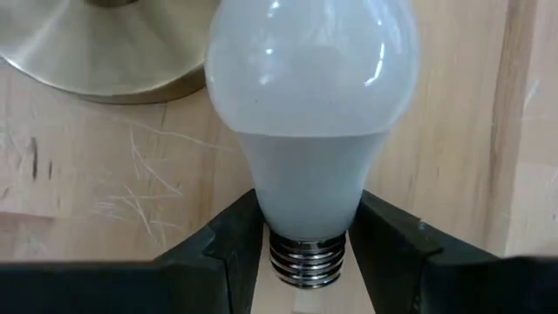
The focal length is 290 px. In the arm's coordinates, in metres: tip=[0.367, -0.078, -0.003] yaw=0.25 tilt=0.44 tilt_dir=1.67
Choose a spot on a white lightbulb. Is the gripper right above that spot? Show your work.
White lightbulb: pixel (309, 114)
Going straight down, the gripper lands at: (305, 206)
Error right in the image ≈ -0.007 m
Error up in the image ≈ 0.025 m
Image right, in the arm's axes = (cos(yaw), sin(yaw)) = (cos(0.25), sin(0.25)) = (0.969, 0.247)
Image up, in the arm's axes = (-sin(yaw), cos(yaw)) = (-0.247, 0.969)
Move = error right × image right + error up × image up = -0.007 × (0.969, 0.247) + 0.025 × (-0.247, 0.969) = (-0.013, 0.022) m
Target = tip + move = (0.367, -0.078) + (-0.013, 0.022) = (0.354, -0.056) m
Distance to move = √((-0.013)² + 0.022²) = 0.026 m
Lined up (within 0.02 m)? 0.026 ≥ 0.02, so no
